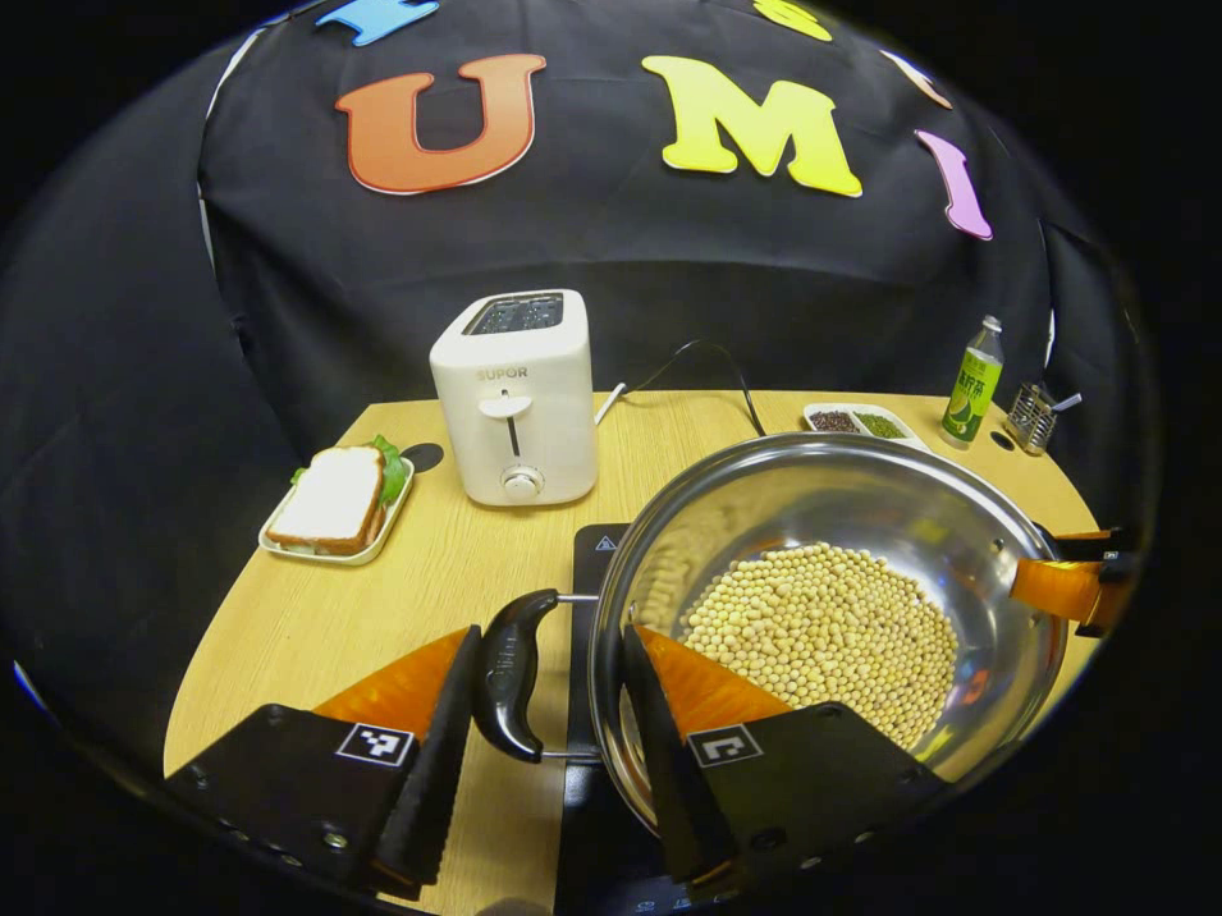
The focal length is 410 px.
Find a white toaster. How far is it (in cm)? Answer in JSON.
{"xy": [512, 348], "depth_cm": 26.1}
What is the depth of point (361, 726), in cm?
6.5
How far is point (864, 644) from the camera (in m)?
0.155
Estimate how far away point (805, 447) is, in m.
0.193
